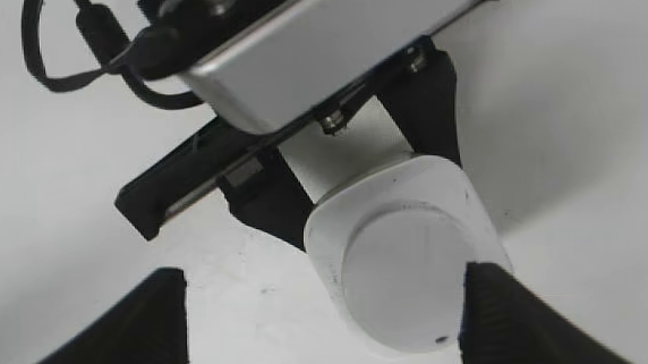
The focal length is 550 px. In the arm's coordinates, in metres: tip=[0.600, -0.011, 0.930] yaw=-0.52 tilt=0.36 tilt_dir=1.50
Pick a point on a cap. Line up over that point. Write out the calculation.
Cap: at (409, 260)
Where the gripper would land: (338, 277)
Offset right in the picture: about 0.019 m
Offset up in the picture: about 0.005 m
Picture right, in the arm's axes = (cos(yaw), sin(yaw)) = (cos(-0.52), sin(-0.52)) = (0.868, -0.497)
Picture up, in the arm's axes = (-sin(yaw), cos(yaw)) = (0.497, 0.868)
Move = offset right * picture right + offset up * picture up = 0.019 * (0.868, -0.497) + 0.005 * (0.497, 0.868) = (0.019, -0.005) m
New position = tip + move = (0.600, -0.011) + (0.019, -0.005) = (0.619, -0.016) m
Length of the move = sqrt(0.019^2 + (-0.005)^2) = 0.01965 m
Lined up already (within 0.02 m)? 0.01965 < 0.02, so yes
